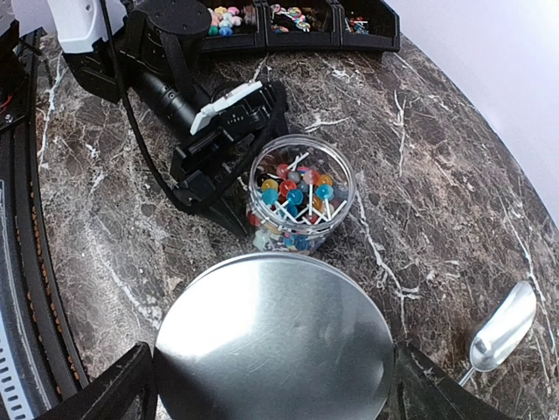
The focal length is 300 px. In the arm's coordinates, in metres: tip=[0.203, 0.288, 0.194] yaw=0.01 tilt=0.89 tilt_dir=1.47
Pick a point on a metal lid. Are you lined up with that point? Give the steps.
Metal lid: at (272, 336)
Where the gripper would land if it went straight down: (272, 362)
Gap right in the image ~ -0.001 m
Gap up in the image ~ 0.010 m
Image right, in the arm's axes = (cos(yaw), sin(yaw)) = (cos(0.01), sin(0.01)) = (1.000, 0.010)
Image up, in the arm's axes = (-sin(yaw), cos(yaw)) = (-0.010, 1.000)
Move = gap right * image right + gap up * image up = -0.001 * (1.000, 0.010) + 0.010 * (-0.010, 1.000) = (-0.001, 0.010) m
Goal = tip + move = (0.203, 0.288) + (-0.001, 0.010) = (0.202, 0.298) m
Length of the move = sqrt((-0.001)**2 + 0.010**2) = 0.010 m
Lined up (within 0.02 m)? 0.010 < 0.02, so yes
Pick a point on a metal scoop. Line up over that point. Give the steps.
Metal scoop: at (500, 336)
Where the gripper would land if it went straight down: (272, 362)
Gap right in the image ~ 0.268 m
Gap up in the image ~ -0.015 m (measured parallel to the ground, though from here the point appears above the landing spot)
Image right, in the arm's axes = (cos(yaw), sin(yaw)) = (cos(0.01), sin(0.01)) = (1.000, 0.010)
Image up, in the arm's axes = (-sin(yaw), cos(yaw)) = (-0.010, 1.000)
Move = gap right * image right + gap up * image up = 0.268 * (1.000, 0.010) + (-0.015) * (-0.010, 1.000) = (0.268, -0.012) m
Goal = tip + move = (0.203, 0.288) + (0.268, -0.012) = (0.471, 0.276) m
Length of the move = sqrt(0.268**2 + (-0.012)**2) = 0.268 m
Lined up already (within 0.02 m)? 0.268 >= 0.02, so no
